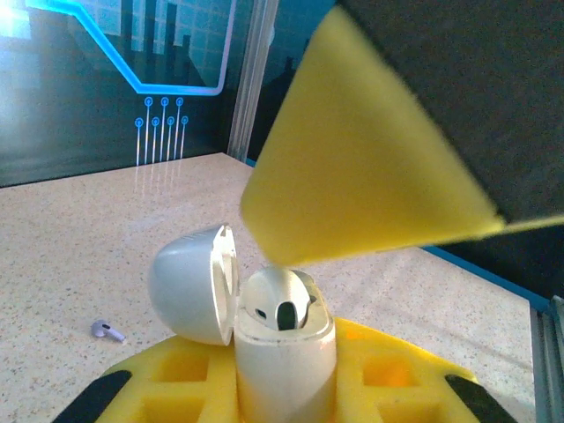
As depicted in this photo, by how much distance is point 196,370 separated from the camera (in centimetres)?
7.0

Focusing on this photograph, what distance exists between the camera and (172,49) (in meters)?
0.635

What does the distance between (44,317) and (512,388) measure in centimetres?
49.5

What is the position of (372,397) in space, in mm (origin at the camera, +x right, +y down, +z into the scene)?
(15, 30, 56)

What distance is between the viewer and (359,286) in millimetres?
486

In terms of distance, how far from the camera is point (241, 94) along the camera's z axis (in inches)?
32.25

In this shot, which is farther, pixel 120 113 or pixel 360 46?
pixel 120 113

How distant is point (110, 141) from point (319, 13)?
48.7 centimetres

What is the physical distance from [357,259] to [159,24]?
20.75 inches

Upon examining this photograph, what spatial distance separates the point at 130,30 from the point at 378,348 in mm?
644

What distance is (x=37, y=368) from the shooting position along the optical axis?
277 mm

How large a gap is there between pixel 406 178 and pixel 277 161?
21 millimetres

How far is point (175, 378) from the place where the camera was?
2.70 inches

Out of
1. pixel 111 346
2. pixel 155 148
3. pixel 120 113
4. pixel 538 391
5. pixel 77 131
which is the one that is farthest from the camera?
pixel 155 148

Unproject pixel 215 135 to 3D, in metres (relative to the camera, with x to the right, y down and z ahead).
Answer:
(-0.160, -0.182, 0.823)

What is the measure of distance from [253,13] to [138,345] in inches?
28.01

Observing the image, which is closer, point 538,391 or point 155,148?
point 538,391

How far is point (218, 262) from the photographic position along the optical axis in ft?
0.222

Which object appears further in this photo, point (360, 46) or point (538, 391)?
point (538, 391)

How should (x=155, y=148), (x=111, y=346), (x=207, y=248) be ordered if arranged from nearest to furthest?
1. (x=207, y=248)
2. (x=111, y=346)
3. (x=155, y=148)

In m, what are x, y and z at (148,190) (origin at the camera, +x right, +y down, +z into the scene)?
(-0.231, -0.035, 0.592)

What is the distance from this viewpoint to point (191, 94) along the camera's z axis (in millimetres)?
714

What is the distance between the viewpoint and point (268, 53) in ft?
2.588
